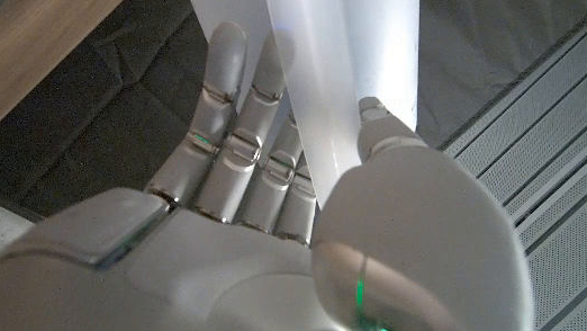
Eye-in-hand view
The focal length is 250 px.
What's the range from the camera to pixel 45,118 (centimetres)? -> 52.2 centimetres.
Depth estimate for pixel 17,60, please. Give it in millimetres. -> 369 millimetres.
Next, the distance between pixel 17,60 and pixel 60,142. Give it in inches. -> 9.2 inches.
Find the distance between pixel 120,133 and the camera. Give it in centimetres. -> 57.1 centimetres.
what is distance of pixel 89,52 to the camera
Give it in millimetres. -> 490 millimetres.
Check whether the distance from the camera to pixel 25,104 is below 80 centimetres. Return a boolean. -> True
